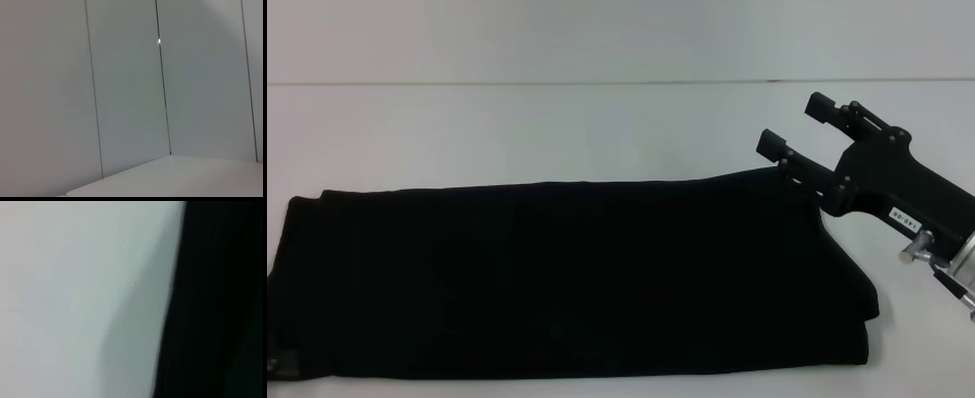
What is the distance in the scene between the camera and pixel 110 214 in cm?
19.4

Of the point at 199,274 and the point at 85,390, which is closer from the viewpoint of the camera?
the point at 85,390

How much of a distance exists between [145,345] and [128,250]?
4.1 centimetres

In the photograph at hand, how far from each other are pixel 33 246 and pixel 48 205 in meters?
0.02

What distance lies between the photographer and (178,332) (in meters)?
0.21

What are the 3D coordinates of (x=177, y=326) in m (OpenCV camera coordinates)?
(0.021, 0.012, 0.207)

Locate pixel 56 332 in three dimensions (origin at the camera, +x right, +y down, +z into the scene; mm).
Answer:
(-28, 12, 170)

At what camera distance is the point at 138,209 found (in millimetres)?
204

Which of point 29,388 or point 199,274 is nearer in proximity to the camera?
point 29,388

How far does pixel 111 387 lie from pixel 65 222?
0.07m

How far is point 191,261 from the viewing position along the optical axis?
0.22 metres

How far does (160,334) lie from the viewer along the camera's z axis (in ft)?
0.66

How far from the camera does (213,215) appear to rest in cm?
23.1

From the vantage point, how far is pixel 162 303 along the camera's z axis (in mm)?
204

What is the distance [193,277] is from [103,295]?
5.3 cm

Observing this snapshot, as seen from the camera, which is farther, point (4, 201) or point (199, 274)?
point (199, 274)

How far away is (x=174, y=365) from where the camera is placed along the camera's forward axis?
20.2cm

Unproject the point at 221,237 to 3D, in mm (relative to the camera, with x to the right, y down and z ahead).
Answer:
(46, -31, 230)

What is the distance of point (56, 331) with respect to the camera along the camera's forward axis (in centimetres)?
17.0

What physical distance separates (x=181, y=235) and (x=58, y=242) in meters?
0.07

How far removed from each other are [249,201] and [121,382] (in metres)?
0.13
